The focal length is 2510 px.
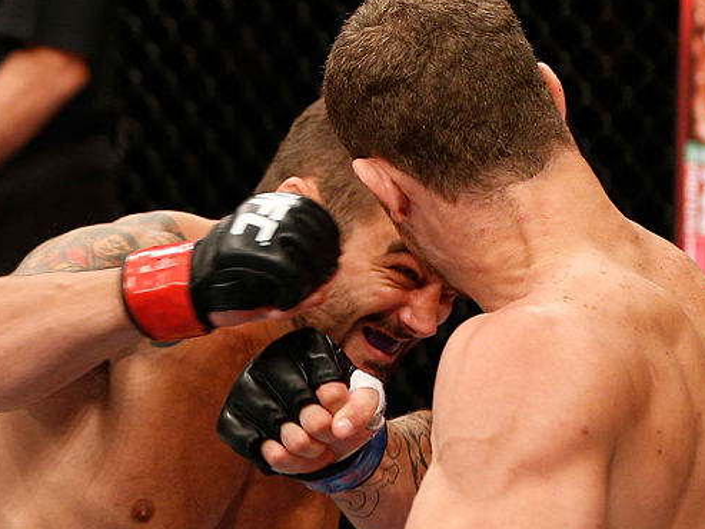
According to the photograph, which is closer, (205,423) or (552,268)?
(552,268)

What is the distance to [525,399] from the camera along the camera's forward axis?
5.19ft

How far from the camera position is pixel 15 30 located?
398 cm

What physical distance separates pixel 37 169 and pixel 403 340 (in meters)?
1.66

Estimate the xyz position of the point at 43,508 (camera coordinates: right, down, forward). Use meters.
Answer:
(-0.30, 0.24, 2.42)

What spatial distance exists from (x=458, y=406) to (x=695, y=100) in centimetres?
266

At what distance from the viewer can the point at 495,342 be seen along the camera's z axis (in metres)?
1.63

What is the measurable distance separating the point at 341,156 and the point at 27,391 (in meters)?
0.62

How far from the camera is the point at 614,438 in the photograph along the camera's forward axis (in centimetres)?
160

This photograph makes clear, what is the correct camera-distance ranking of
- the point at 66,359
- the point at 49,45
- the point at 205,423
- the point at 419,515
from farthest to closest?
1. the point at 49,45
2. the point at 205,423
3. the point at 66,359
4. the point at 419,515

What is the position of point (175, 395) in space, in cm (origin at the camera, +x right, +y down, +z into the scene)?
(-17, 13, 244)

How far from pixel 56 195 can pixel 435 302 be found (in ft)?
5.76

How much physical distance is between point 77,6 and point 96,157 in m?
0.34

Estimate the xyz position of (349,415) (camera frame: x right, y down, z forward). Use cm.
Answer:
(0, 13, 212)

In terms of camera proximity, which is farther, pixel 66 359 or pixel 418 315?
pixel 418 315

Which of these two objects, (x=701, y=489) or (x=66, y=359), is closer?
(x=701, y=489)

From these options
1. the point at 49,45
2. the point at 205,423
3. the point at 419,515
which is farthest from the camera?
the point at 49,45

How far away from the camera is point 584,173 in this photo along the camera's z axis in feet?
6.05

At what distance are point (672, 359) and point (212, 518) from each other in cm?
93

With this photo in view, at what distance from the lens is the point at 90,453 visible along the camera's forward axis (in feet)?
7.87

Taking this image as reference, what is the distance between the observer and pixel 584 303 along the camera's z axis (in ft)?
5.46

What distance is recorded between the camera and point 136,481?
7.94ft

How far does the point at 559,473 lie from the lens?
5.11ft
